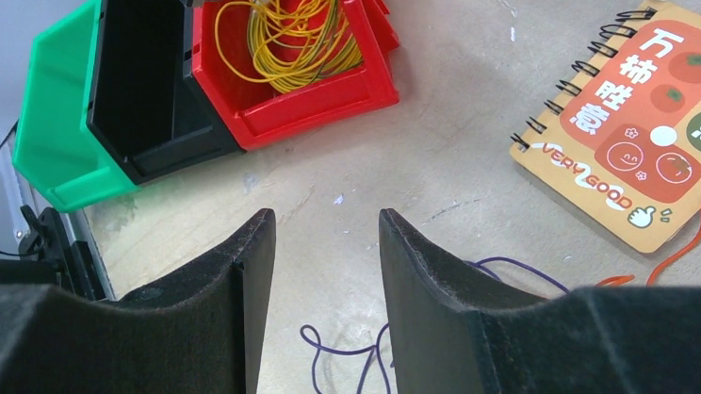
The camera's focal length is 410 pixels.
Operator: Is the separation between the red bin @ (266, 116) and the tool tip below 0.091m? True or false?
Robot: False.
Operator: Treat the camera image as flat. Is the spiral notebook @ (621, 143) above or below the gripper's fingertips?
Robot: Above.
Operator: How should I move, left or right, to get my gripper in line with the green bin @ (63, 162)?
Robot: Left.
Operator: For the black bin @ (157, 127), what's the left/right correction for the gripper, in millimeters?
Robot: 157mm left.
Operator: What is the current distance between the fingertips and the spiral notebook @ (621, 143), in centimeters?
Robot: Around 15.2cm.
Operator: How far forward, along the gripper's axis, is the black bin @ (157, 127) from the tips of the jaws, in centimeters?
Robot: Around 18.6cm.
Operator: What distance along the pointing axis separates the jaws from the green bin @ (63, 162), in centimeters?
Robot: Around 18.4cm.
